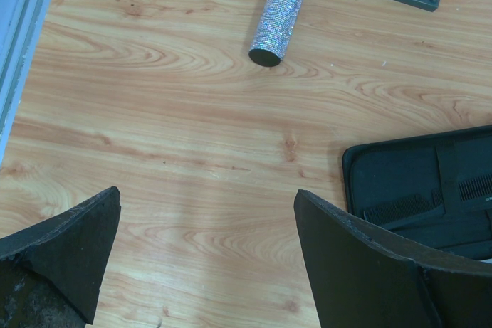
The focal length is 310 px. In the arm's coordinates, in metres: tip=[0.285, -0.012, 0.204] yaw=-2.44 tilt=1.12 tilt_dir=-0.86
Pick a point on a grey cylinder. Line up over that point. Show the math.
Grey cylinder: pixel (274, 18)
Spot straight below the gripper: (209, 216)
Error right in the picture ≈ 0.070 m
Error up in the picture ≈ 0.216 m
Picture right, in the arm's axes = (cos(yaw), sin(yaw)) = (cos(-2.44), sin(-2.44)) = (-0.764, -0.645)
Picture up, in the arm's axes = (-sin(yaw), cos(yaw)) = (0.645, -0.764)
Move = error right * picture right + error up * picture up = 0.070 * (-0.764, -0.645) + 0.216 * (0.645, -0.764) = (0.086, -0.210) m
Target = tip + move = (0.285, -0.012) + (0.086, -0.210) = (0.371, -0.222) m
Distance to move = sqrt(0.086^2 + (-0.210)^2) = 0.227 m
Lined up to begin with (within 0.02 m)? 0.227 >= 0.02, so no
